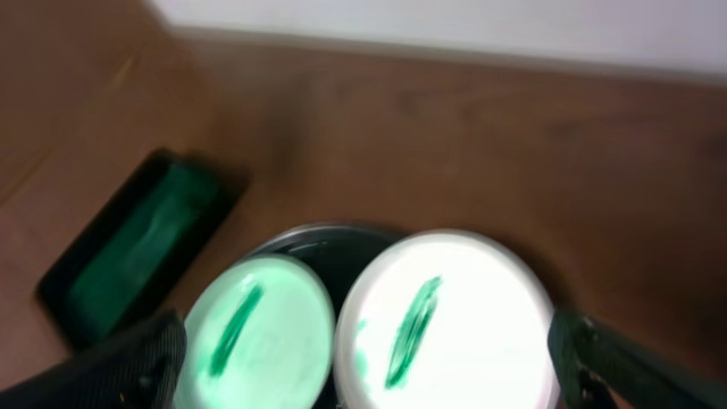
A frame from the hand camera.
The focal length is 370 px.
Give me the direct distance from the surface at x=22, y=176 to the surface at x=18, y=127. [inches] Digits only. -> 4.3
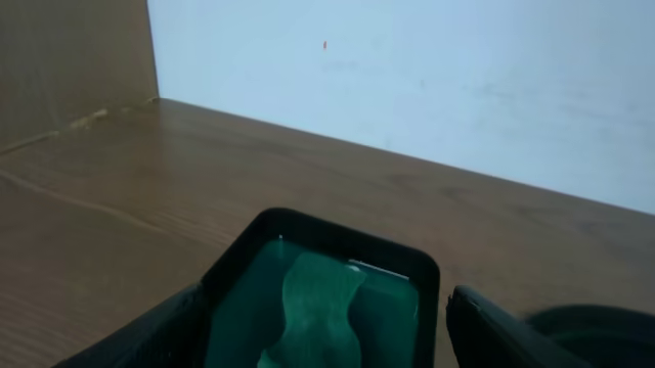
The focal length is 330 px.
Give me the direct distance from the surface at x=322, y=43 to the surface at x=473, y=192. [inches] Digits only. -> 13.7
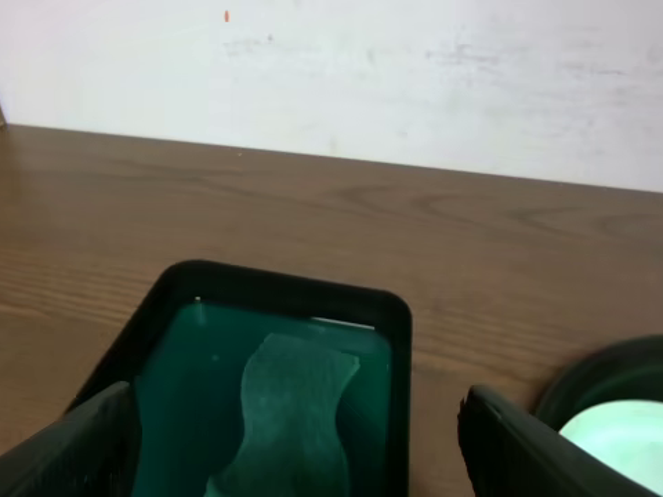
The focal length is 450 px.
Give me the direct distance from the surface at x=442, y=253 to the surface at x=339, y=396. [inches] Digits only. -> 8.8
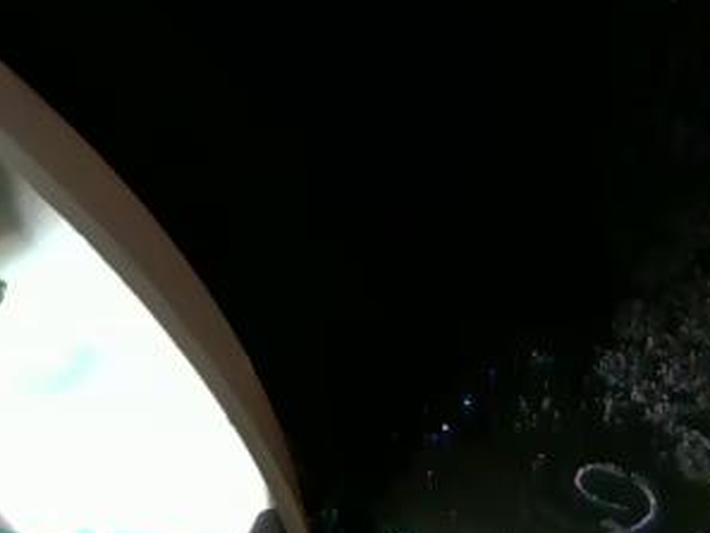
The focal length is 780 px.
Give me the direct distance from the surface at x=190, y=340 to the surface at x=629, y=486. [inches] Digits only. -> 2.2
